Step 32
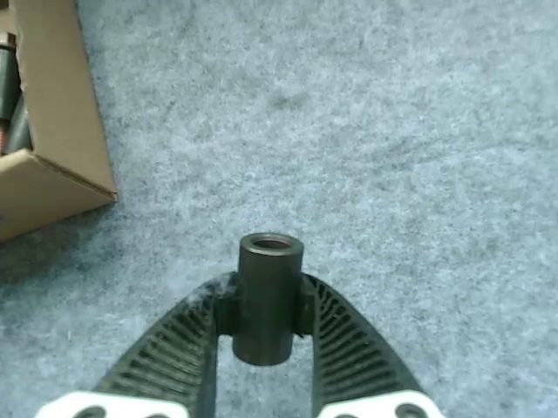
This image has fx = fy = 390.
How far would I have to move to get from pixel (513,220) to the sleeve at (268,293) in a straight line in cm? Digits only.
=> 10.4
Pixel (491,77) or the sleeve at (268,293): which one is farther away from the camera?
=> pixel (491,77)
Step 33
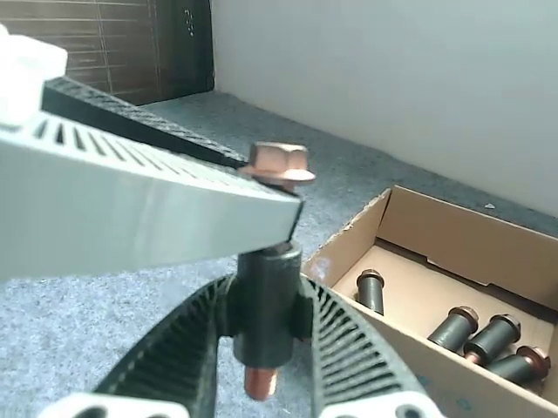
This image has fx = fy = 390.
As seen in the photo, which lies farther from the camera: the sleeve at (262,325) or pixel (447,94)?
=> pixel (447,94)
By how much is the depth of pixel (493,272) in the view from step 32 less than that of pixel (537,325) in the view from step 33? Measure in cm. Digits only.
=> 13.9
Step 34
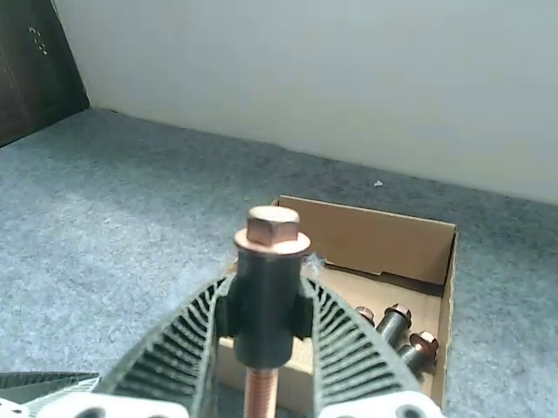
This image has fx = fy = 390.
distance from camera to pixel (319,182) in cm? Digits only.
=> 47.0
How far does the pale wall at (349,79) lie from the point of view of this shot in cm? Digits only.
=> 44.7
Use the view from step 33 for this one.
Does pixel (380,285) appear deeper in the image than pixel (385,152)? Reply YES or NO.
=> NO.
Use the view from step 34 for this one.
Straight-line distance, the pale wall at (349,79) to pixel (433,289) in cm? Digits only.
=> 25.2
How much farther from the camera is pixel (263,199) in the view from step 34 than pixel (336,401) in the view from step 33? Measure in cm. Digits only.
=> 37.2
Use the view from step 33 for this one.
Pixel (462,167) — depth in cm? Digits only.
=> 48.0
